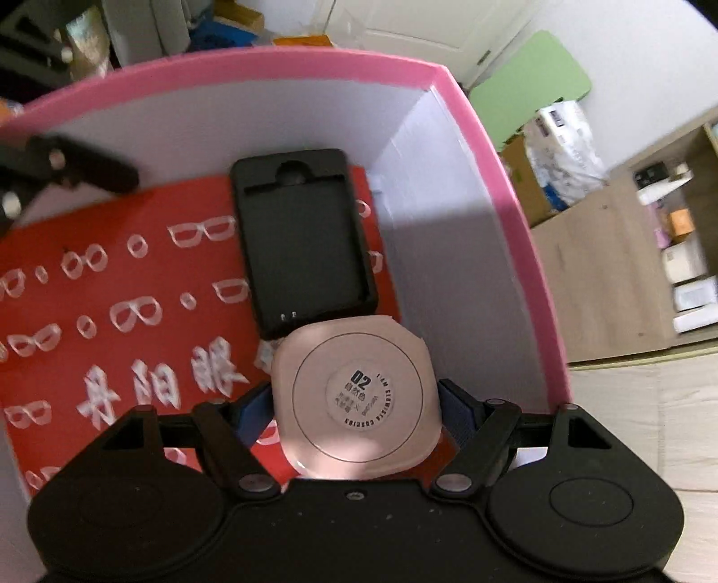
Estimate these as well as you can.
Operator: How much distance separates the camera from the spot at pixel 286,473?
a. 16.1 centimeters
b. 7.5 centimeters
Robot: a. 16.1 centimeters
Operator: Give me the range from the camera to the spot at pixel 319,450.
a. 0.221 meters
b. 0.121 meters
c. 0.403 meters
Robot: b. 0.121 meters
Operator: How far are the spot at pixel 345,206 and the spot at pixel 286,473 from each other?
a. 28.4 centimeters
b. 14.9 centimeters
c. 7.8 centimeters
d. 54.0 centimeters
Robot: b. 14.9 centimeters
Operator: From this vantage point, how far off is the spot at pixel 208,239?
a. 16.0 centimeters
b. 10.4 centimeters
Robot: a. 16.0 centimeters
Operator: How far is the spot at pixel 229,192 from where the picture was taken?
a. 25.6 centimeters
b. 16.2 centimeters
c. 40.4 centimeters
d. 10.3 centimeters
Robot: b. 16.2 centimeters
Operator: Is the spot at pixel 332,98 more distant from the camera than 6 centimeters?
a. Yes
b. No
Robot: a. Yes
